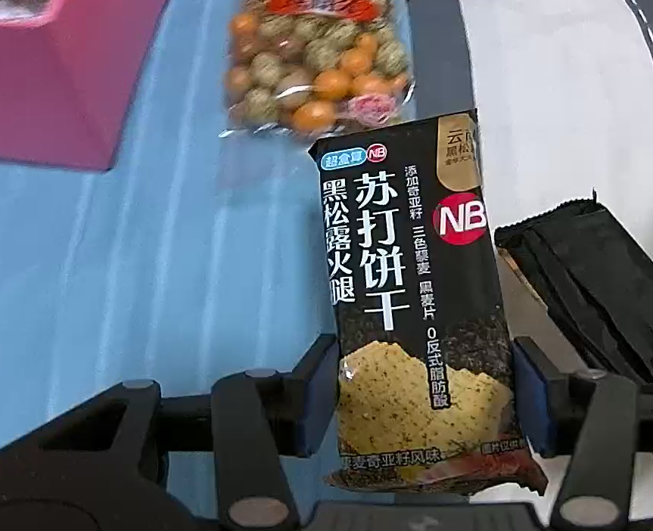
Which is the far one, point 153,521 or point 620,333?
The farther one is point 620,333.
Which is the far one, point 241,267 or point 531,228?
The farther one is point 241,267.
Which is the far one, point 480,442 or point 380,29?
The farther one is point 380,29.
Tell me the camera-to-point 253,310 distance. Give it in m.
I'd estimate 0.246m.
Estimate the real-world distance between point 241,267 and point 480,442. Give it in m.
About 0.143m apart.
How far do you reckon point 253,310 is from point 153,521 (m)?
They're about 0.187m apart.
